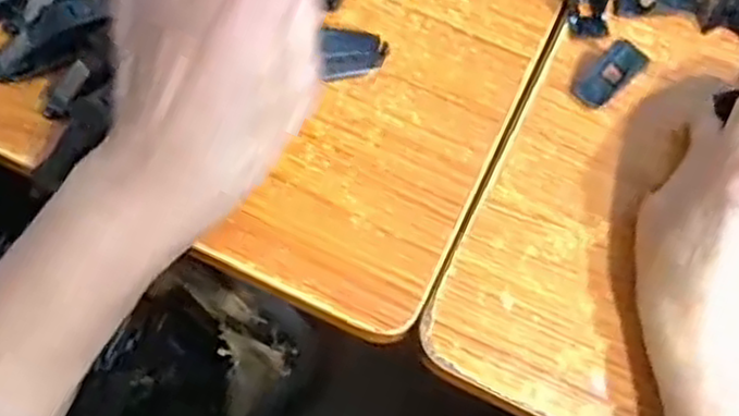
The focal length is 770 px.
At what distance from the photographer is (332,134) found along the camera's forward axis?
0.376 m

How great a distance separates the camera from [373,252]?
0.359 metres

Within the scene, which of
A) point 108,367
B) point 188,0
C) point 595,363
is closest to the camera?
point 188,0

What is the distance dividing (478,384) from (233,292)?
0.457 meters

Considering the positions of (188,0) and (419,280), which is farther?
(419,280)

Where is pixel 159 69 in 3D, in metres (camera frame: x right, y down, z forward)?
(-0.076, -0.050, 0.284)

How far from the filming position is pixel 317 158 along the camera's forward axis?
372 mm

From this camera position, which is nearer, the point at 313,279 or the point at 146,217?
the point at 146,217

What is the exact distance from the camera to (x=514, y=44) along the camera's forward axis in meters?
0.394

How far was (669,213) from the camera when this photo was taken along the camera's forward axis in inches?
13.01

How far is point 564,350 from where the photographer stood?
0.345 m

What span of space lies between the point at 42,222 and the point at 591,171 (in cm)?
24.4

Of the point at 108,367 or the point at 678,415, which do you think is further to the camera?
the point at 108,367

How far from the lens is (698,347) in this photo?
31.1 cm

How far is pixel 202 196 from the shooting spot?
0.291 meters

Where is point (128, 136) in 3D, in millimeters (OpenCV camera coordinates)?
(-89, -26, 288)

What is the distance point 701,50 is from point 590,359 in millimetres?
170

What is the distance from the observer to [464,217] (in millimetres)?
363

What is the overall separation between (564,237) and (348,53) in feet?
0.448

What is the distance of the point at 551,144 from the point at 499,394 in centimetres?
12.3

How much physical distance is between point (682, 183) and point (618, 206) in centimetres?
3.7

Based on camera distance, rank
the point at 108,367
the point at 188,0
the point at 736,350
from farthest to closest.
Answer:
the point at 108,367 > the point at 736,350 > the point at 188,0

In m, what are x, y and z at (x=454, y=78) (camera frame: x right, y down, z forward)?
(0.042, -0.064, 0.387)
